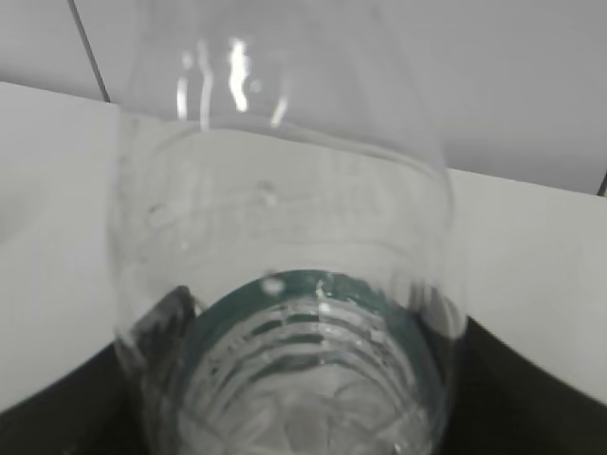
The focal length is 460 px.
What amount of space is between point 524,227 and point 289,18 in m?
0.211

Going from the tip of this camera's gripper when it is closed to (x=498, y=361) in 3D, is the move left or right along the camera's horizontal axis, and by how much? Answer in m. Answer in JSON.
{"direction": "right", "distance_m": 0.035}

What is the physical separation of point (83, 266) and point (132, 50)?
20.8 cm

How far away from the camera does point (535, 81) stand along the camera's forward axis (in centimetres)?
28.6

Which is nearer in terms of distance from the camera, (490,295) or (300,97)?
(490,295)

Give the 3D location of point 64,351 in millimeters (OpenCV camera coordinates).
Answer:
(-124, 73, 242)

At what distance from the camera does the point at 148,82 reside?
41.1 cm

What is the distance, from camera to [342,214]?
0.298m

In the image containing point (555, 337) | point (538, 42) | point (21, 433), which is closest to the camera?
point (21, 433)

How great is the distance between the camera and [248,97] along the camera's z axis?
15.12 inches

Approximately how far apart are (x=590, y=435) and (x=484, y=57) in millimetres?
270

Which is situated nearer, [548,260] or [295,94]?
[548,260]

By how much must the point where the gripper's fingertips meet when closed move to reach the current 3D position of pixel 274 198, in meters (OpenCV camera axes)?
(-0.020, -0.033, 0.192)

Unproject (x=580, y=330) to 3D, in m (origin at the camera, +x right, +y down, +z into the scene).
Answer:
(0.127, 0.055, 0.216)

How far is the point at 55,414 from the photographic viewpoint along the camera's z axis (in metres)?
0.067

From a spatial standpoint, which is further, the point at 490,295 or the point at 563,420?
the point at 490,295

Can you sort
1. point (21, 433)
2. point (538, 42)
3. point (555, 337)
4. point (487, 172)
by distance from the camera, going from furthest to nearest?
point (487, 172) → point (538, 42) → point (555, 337) → point (21, 433)

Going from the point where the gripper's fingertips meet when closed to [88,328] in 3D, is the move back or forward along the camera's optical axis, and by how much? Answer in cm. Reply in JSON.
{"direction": "forward", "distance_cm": 13.0}

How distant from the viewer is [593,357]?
0.676ft

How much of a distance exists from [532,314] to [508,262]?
0.033 m

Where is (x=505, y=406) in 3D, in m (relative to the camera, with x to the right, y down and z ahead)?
(0.030, 0.029, 0.070)

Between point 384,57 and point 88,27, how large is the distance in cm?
26.0

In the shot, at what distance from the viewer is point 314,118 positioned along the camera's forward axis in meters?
0.370

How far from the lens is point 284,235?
288 millimetres

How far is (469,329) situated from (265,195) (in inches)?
9.13

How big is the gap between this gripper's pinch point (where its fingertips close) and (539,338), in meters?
0.148

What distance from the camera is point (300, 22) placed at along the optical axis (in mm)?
333
